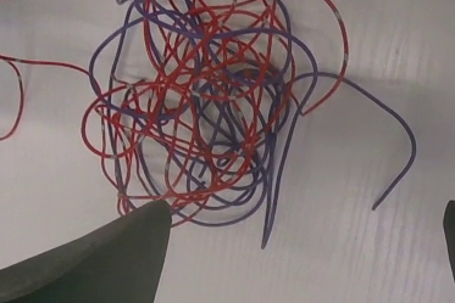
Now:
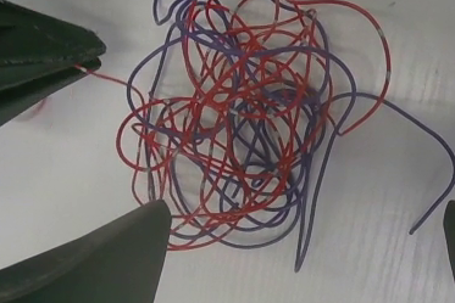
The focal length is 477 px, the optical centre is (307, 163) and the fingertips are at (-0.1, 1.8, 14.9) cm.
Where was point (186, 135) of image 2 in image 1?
[151, 116]
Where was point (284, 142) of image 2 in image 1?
[248, 123]
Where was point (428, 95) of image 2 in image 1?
[389, 74]
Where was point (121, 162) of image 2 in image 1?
[87, 150]
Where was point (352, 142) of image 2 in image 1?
[314, 120]
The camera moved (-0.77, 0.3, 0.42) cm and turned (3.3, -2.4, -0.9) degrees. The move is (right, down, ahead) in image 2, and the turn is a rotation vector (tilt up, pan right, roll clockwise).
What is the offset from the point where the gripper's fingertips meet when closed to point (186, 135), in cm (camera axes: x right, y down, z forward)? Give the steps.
Match in image 1: (151, 116)
Lens distortion: small
Without the rotation = (151, 116) rotated by (-3.3, 2.4, 0.9) degrees = (174, 142)
Shift in x = 174 - 186 = -12 px
Pixels from centre = 174 - 307 = -133 px
Depth = (focal length × move right - pixels from centre × move ahead) / shift = (477 × (-0.77) - (-133) × 0.42) / (-12) = (-367.29 - (-55.86)) / (-12) = -311.43 / (-12) = 26.0 cm
Right of the camera = (x - centre x) × depth / focal length = (186 - 307) × 26.0 / 477 = -6.6 cm
Down from the camera = (y - centre y) × depth / focal length = (135 - 163) × 26.0 / 477 = -1.5 cm
From the fingertips = (right, down, depth) - fingertips = (-6.6, -1.5, 26.0) - (-0.1, 1.8, 14.9) = (-6.5, -3.3, 11.1) cm
Would closing now pinch that exact spot? no
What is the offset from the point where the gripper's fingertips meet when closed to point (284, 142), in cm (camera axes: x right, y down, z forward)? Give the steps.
Match in image 1: (248, 123)
Lens distortion: small
Without the rotation = (248, 123) rotated by (-3.3, 2.4, 0.9) degrees = (269, 150)
Shift in x = 269 - 284 = -15 px
Pixels from centre = 269 - 307 = -38 px
Depth = (focal length × move right - pixels from centre × move ahead) / shift = (477 × (-0.77) - (-38) × 0.42) / (-15) = (-367.29 - (-15.96)) / (-15) = -351.33 / (-15) = 23.4 cm
Right of the camera = (x - centre x) × depth / focal length = (284 - 307) × 23.4 / 477 = -1.1 cm
Down from the camera = (y - centre y) × depth / focal length = (142 - 163) × 23.4 / 477 = -1.0 cm
From the fingertips = (right, down, depth) - fingertips = (-1.1, -1.0, 23.4) - (-0.1, 1.8, 14.9) = (-1.0, -2.8, 8.5) cm
Would closing now pinch that exact spot? no
